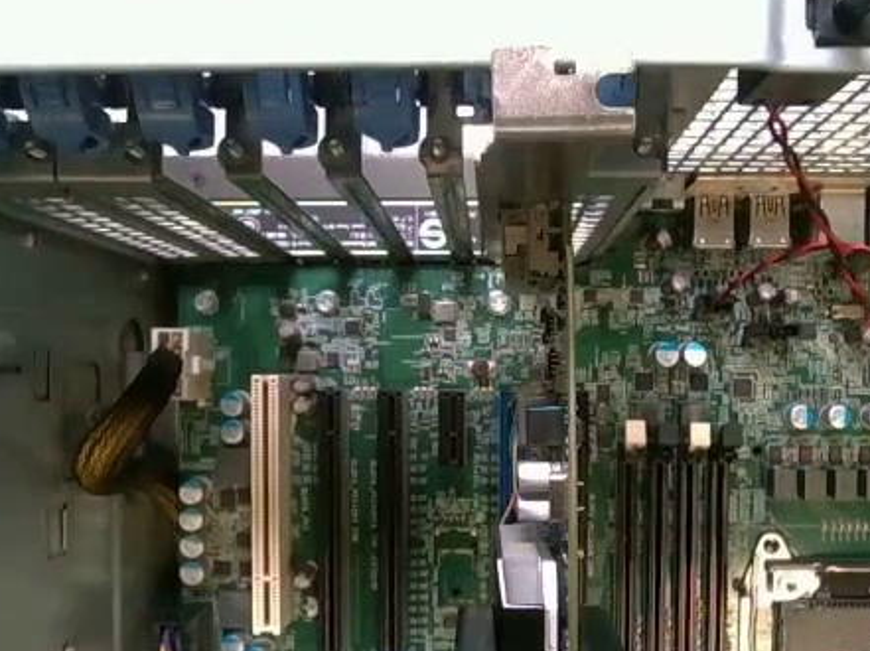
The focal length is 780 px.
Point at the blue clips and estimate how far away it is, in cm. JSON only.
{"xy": [139, 111], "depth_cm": 14.3}
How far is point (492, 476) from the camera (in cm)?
26.5
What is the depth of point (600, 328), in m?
0.26
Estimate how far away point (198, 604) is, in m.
0.27
